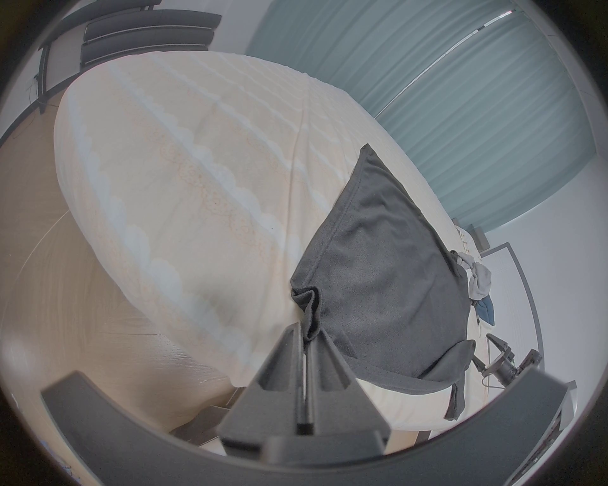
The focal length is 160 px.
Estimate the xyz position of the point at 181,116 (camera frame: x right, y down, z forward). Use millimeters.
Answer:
(-116, -121, 110)

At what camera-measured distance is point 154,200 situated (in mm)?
80

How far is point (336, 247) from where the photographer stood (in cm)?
15.0

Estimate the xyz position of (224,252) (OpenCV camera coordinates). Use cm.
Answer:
(-4.8, 0.6, 9.6)

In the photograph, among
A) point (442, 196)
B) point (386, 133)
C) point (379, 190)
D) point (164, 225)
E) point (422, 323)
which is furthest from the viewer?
point (442, 196)

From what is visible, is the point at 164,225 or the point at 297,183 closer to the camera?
the point at 164,225

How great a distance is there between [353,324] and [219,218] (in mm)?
132

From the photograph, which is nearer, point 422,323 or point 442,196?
point 422,323

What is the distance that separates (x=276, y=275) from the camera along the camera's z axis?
0.109m

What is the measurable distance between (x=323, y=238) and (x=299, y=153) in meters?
0.107

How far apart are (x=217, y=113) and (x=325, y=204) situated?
0.158 metres

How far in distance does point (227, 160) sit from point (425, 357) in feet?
1.059

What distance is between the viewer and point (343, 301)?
0.130 meters

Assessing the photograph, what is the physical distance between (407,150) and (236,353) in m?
1.756

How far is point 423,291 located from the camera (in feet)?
0.699

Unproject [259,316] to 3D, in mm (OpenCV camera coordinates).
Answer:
(-26, 45, 93)

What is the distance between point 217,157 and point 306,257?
11.1cm

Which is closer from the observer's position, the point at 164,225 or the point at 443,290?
the point at 164,225

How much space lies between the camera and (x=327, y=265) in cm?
13.6

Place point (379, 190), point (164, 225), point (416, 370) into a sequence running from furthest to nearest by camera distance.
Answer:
1. point (379, 190)
2. point (416, 370)
3. point (164, 225)

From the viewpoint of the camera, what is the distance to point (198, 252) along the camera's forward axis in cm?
8.8

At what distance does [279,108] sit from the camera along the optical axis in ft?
0.701

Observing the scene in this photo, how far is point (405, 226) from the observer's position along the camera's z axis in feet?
0.894
